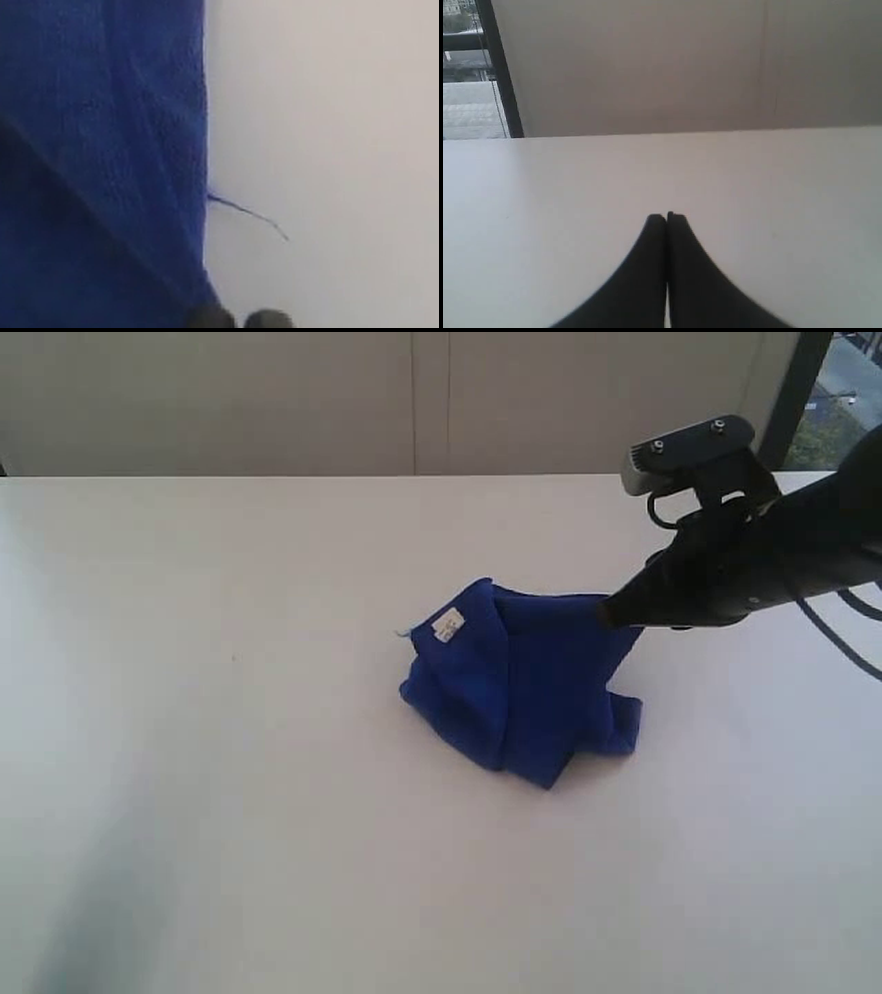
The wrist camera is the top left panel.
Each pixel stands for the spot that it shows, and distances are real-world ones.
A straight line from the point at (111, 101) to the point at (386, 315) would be 107 mm long.
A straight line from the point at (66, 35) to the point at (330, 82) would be 98 mm long.
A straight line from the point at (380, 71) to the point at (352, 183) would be 42 mm long.
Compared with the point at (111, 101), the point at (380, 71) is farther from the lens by 67 mm.
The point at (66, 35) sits 214 mm from the camera.
